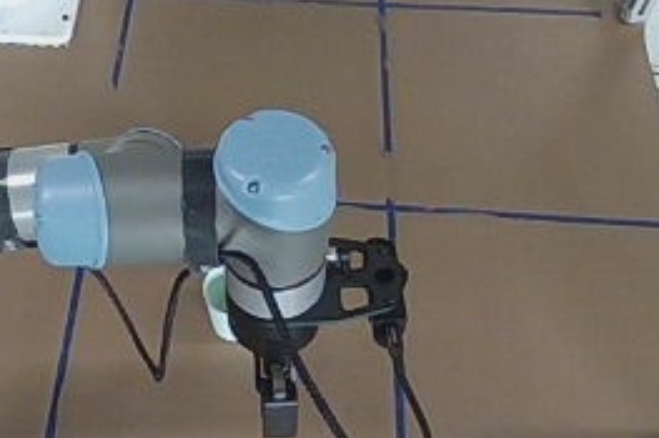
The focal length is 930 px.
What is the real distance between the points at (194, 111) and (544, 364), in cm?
58.3
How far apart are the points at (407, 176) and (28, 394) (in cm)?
57.9
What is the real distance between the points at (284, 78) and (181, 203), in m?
0.827
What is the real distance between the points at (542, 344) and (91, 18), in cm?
81.8
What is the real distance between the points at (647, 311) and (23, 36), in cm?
95.4
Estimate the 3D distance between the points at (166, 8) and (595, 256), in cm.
72.9
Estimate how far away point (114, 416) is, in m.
1.064
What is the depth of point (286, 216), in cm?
56.9
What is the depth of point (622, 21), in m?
1.421
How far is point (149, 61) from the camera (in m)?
1.390
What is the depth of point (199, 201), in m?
0.579
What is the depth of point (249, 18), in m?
1.448
